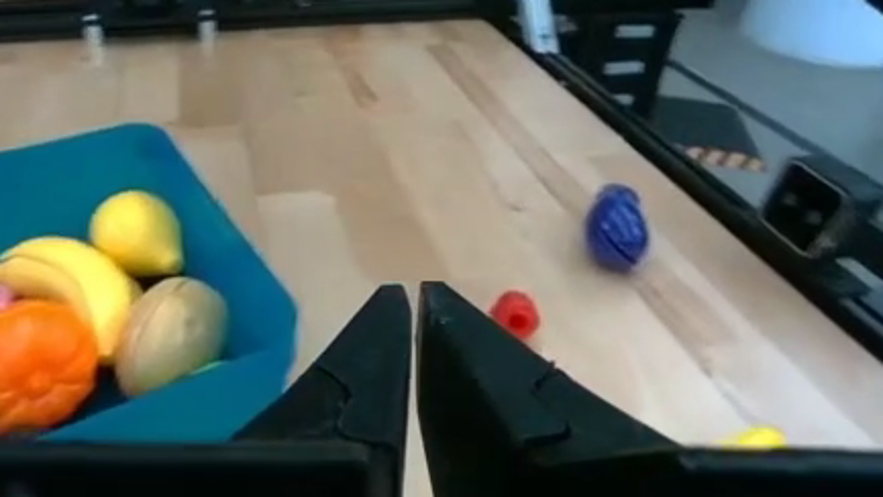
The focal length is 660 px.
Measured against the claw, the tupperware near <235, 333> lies left.
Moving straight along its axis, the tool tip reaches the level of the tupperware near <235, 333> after 154 mm.
